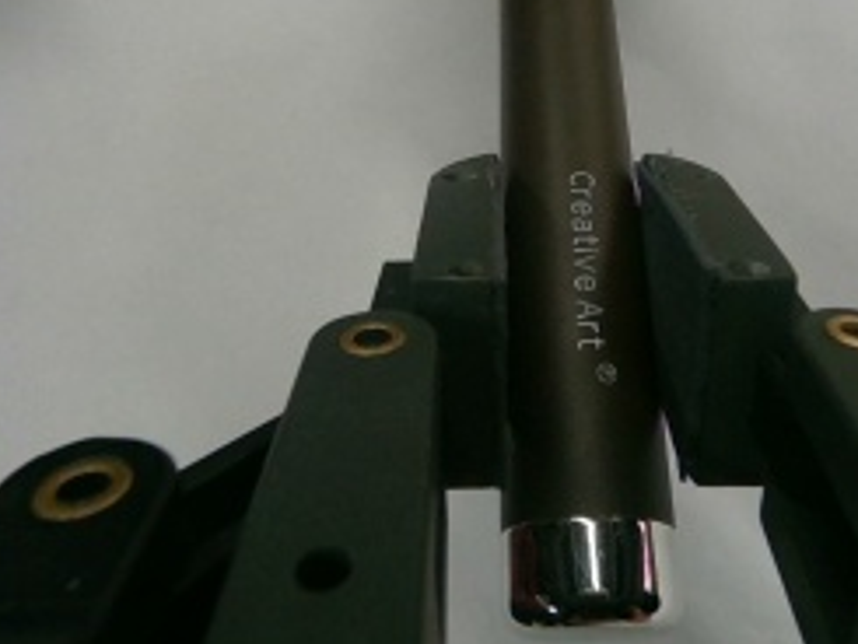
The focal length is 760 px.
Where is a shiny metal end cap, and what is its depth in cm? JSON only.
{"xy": [586, 561], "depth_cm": 7.3}
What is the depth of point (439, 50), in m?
0.220
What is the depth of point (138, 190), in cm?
21.8
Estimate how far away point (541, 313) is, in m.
0.085
